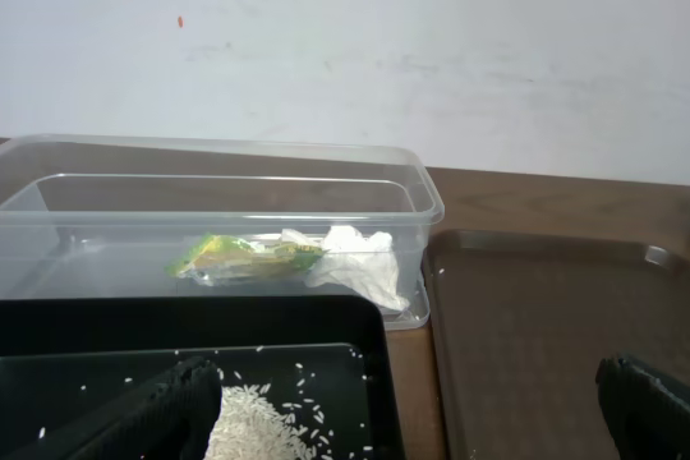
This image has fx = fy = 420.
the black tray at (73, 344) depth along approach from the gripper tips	14.2 cm.
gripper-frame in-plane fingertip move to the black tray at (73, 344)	22.3 cm left / 11.7 cm down.
